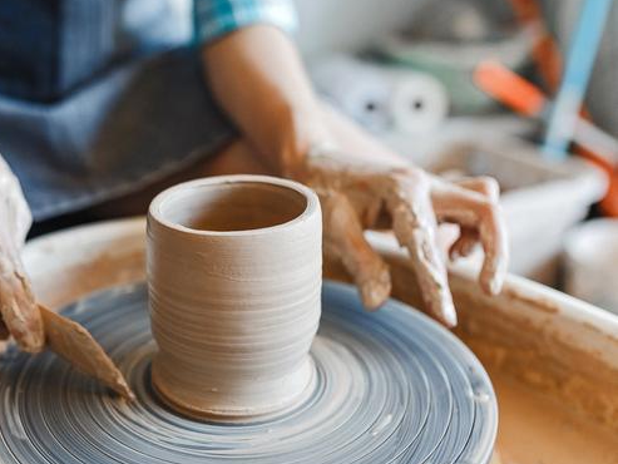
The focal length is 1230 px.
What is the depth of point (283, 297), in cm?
64.8
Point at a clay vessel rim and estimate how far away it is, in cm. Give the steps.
Pixel: (235, 181)
Endpoints: (148, 210), (319, 200)
Span in the image = √((319 − 148)² + (210 − 200)²) = 171 px
Physical span ≈ 9.2 cm
Depth = focal length × physical span / span in the image = 1230 × 9.2 / 171 = 66.2 cm
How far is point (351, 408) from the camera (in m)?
0.676
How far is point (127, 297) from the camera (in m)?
0.790
